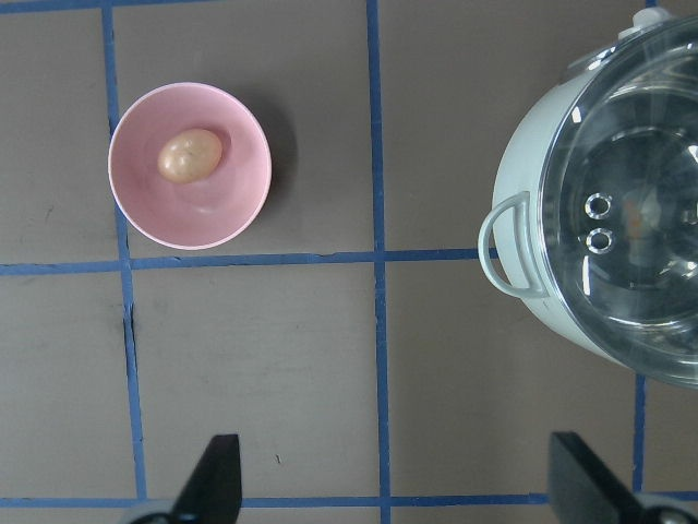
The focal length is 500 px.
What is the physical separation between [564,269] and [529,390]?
18.6 cm

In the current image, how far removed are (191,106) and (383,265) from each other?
21.8cm

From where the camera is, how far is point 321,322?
0.475 metres

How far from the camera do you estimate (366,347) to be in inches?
18.72

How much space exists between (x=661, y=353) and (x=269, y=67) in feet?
1.285

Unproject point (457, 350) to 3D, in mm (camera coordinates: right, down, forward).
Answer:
(97, 84, 472)

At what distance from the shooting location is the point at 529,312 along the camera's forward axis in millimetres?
466

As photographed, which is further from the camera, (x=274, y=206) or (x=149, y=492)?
(x=149, y=492)

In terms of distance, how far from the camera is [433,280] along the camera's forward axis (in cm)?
46.7

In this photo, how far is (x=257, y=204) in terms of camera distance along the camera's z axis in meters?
0.418

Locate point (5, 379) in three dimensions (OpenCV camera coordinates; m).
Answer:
(-0.342, 0.116, 0.493)

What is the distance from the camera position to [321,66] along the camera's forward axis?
1.488 feet

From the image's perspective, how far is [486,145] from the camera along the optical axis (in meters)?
0.454

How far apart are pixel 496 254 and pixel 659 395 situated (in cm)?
20.2

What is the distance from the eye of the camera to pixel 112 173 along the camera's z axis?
0.415 meters

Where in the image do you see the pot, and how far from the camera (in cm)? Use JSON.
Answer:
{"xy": [524, 186], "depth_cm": 34.8}

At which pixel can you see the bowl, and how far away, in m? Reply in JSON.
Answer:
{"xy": [213, 218], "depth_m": 0.455}

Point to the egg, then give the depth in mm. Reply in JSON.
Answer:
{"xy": [191, 153], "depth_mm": 438}
